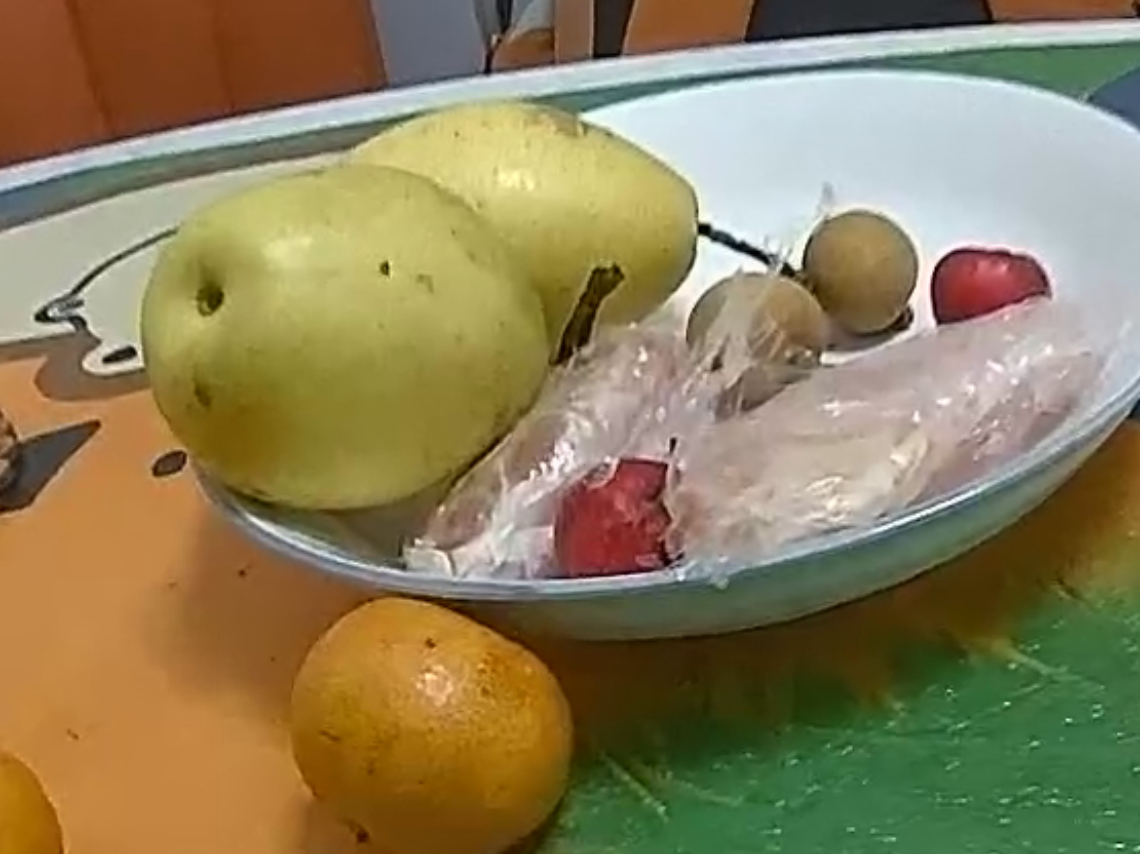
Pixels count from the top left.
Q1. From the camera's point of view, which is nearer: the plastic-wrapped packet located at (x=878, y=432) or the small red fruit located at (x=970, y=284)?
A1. The plastic-wrapped packet

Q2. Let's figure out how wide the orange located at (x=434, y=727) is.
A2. 4.4 cm

